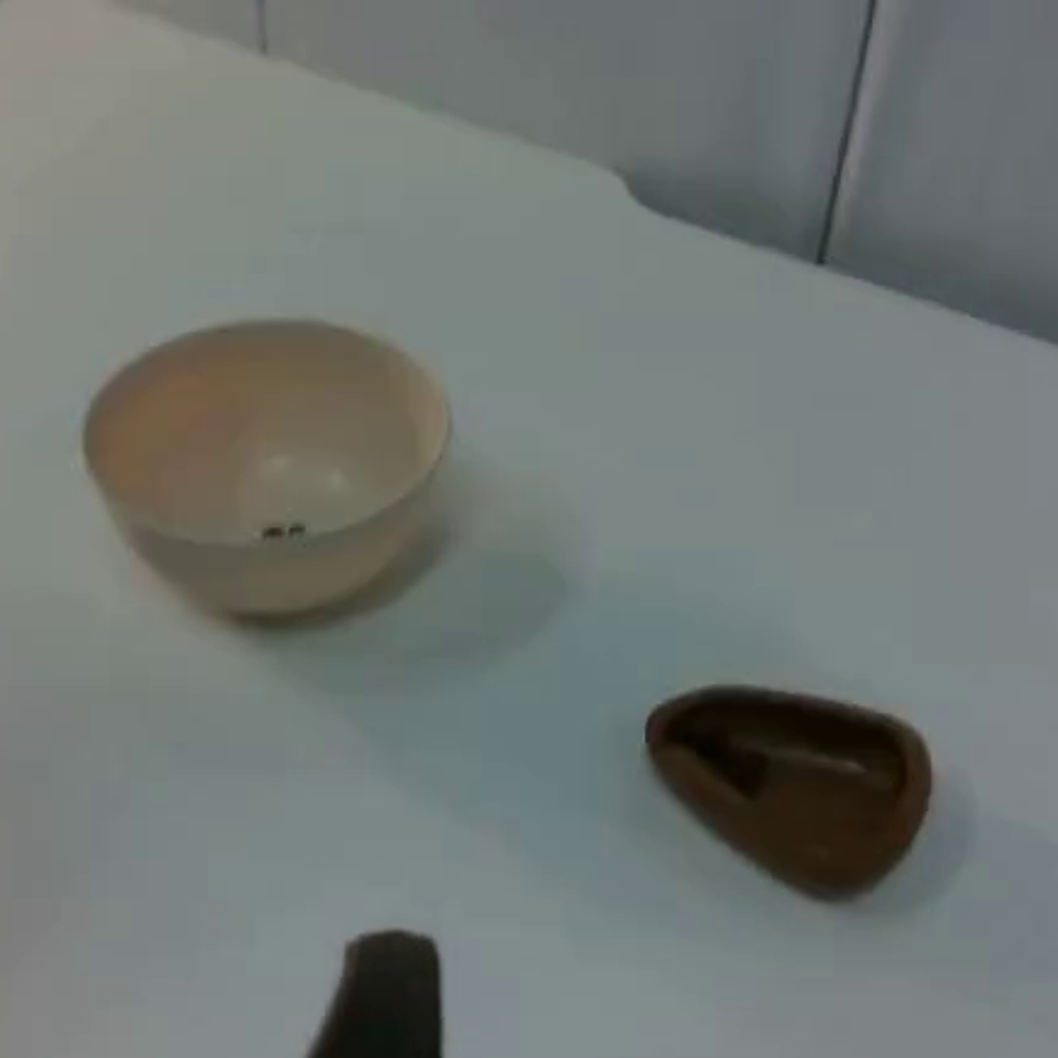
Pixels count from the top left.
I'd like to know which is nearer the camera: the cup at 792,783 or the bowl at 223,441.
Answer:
Comparing the cup at 792,783 and the bowl at 223,441, the smaller distance from the camera belongs to the cup.
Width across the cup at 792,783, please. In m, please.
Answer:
The cup at 792,783 measures 0.090 m across.
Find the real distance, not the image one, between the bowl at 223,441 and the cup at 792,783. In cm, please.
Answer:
The direct distance between the bowl at 223,441 and the cup at 792,783 works out to 27.9 cm.
